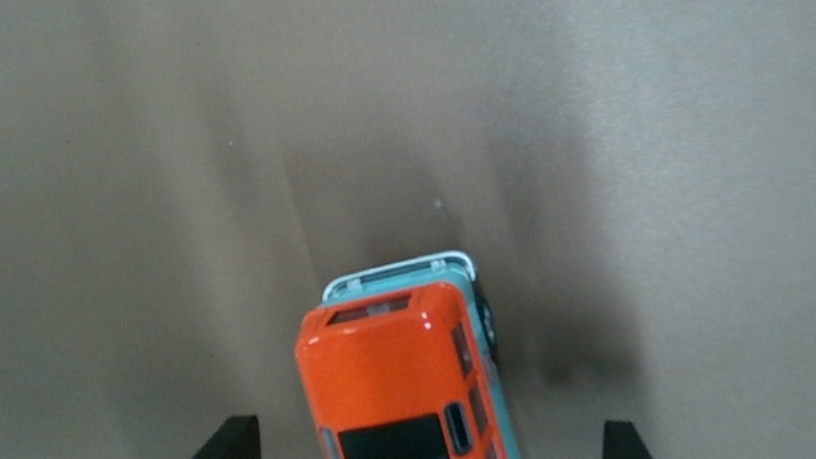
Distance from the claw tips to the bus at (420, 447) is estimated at two centimetres.
